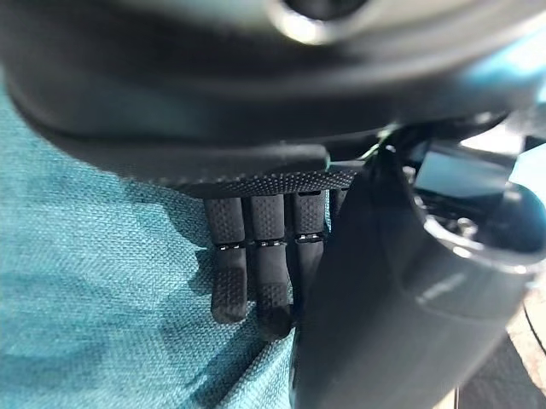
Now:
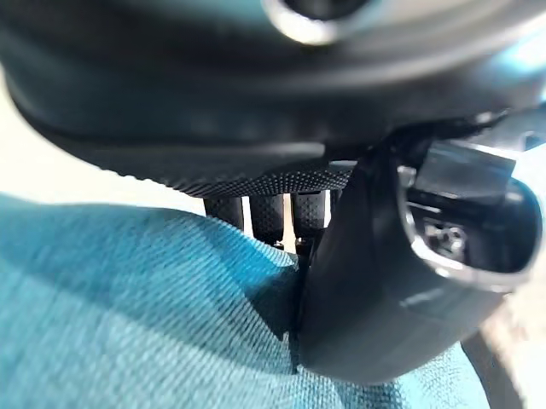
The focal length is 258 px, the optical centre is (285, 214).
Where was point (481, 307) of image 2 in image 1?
on the gripper
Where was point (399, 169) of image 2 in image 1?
moved
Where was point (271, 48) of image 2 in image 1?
on the gripper
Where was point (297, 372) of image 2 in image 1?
out of view
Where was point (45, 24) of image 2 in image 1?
on the gripper
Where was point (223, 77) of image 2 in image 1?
on the gripper
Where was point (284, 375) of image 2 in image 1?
out of view
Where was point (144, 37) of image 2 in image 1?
on the gripper
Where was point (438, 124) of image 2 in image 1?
on the gripper
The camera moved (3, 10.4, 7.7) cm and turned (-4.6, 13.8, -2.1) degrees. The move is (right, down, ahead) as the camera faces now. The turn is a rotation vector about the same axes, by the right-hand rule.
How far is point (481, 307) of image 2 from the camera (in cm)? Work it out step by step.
In image 1: it moves with the camera, so can't triangulate
Depth: about 5.0 cm
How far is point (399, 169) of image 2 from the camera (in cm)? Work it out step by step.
In image 1: it moved, so can't triangulate
Depth: about 5.2 cm
